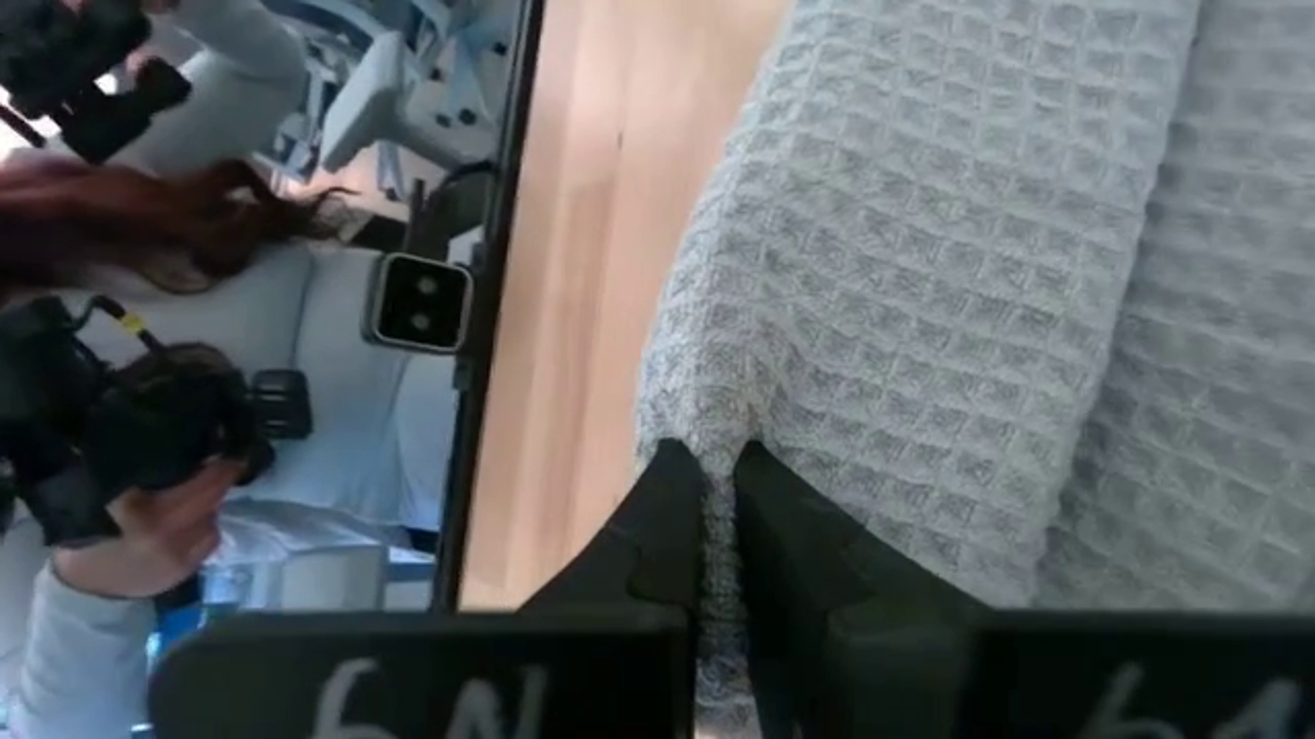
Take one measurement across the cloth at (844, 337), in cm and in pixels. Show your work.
True size ≈ 6.8 cm
Edges: (665, 287), (1091, 406)
Size in the image = √((1091 - 665)² + (406 - 287)²) = 442 px
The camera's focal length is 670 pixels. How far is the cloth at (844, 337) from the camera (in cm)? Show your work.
Depth = focal length · true size / size in the image = 670 · 6.8 / 442 = 10.3 cm
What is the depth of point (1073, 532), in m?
0.110
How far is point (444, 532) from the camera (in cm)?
34.1
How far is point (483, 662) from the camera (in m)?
0.036
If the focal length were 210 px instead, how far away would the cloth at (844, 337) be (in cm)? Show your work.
Depth = focal length · true size / size in the image = 210 · 6.8 / 442 = 3.2 cm
